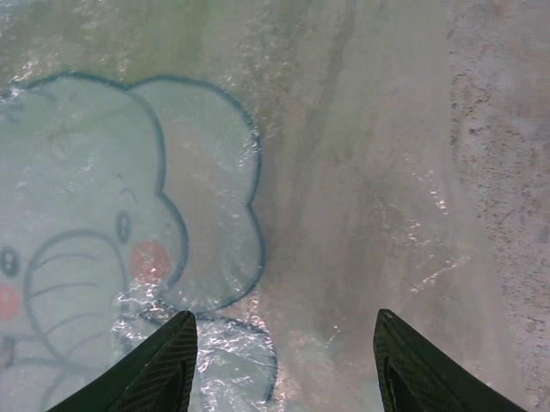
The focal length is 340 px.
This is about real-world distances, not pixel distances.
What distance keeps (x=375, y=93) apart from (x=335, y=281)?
0.227 ft

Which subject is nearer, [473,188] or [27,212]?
[473,188]

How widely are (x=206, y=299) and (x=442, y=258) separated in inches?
3.45

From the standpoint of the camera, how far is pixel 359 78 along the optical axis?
120 millimetres

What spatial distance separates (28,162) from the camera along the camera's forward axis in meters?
0.14

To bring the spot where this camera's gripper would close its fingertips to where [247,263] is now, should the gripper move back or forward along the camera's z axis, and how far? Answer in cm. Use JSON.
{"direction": "forward", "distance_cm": 3.2}

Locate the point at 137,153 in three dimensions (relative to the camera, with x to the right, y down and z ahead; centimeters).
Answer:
(-5.5, -2.1, 13.1)

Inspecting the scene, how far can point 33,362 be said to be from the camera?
0.454ft

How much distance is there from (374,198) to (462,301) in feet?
0.16

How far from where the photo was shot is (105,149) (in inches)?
5.21

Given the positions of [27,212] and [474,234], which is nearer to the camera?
[474,234]

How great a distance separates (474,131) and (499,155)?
0.039 feet

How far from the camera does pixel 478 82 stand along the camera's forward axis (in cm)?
11.6

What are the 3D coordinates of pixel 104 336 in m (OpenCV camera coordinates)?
(-0.070, 0.052, 0.134)

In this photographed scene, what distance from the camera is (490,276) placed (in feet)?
0.38

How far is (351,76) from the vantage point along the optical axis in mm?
120

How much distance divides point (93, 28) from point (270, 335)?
13.8cm

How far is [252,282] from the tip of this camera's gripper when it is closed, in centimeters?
3.4

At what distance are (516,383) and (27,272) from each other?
0.19m

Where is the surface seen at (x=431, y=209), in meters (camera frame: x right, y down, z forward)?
(0.054, 0.001, 0.118)

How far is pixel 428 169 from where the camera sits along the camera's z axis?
0.388 feet

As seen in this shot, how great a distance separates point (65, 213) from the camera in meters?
0.14

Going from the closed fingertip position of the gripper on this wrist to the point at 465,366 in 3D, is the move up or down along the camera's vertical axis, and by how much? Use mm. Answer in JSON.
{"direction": "down", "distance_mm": 22}

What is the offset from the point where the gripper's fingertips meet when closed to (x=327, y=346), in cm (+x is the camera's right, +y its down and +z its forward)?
(1.6, 1.7, 2.9)
